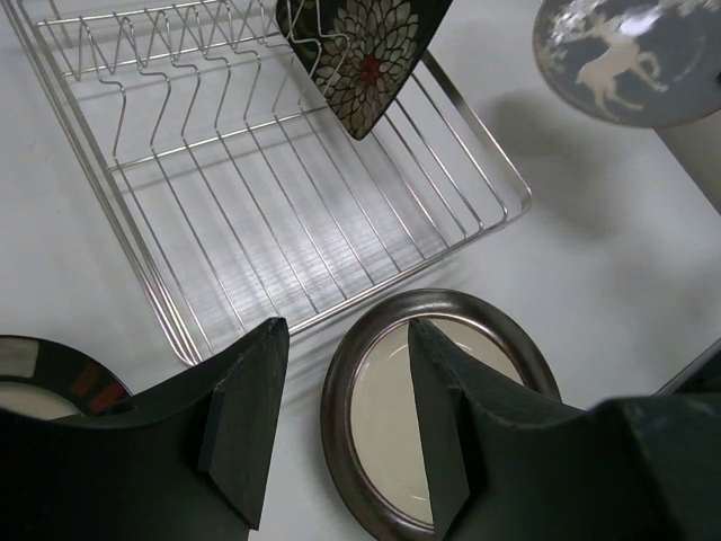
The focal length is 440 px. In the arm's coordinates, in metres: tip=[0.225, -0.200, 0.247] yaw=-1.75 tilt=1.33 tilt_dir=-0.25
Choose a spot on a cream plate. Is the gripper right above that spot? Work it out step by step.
Cream plate: at (44, 358)
Where the gripper would land: (280, 415)
Error right in the image ~ -0.169 m
Error up in the image ~ 0.030 m
Image right, in the arm's axes = (cos(yaw), sin(yaw)) = (cos(-1.75), sin(-1.75)) = (-0.178, -0.984)
Image up, in the arm's axes = (-sin(yaw), cos(yaw)) = (0.984, -0.178)
Move = error right * image right + error up * image up = -0.169 * (-0.178, -0.984) + 0.030 * (0.984, -0.178) = (0.060, 0.161) m
Target = tip + move = (0.225, -0.200) + (0.060, 0.161) = (0.285, -0.039) m
Distance to move = sqrt(0.060**2 + 0.161**2) = 0.172 m
Lined up (within 0.02 m)? 0.172 >= 0.02, so no
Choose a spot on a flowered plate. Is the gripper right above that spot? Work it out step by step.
Flowered plate: at (366, 51)
Where the gripper would land: (280, 415)
Error right in the image ~ 0.046 m
Error up in the image ~ 0.312 m
Image right, in the arm's axes = (cos(yaw), sin(yaw)) = (cos(-1.75), sin(-1.75)) = (-0.178, -0.984)
Image up, in the arm's axes = (-sin(yaw), cos(yaw)) = (0.984, -0.178)
Move = error right * image right + error up * image up = 0.046 * (-0.178, -0.984) + 0.312 * (0.984, -0.178) = (0.299, -0.101) m
Target = tip + move = (0.225, -0.200) + (0.299, -0.101) = (0.524, -0.301) m
Distance to move = sqrt(0.299**2 + (-0.101)**2) = 0.316 m
Lined up (within 0.02 m)? 0.316 >= 0.02, so no
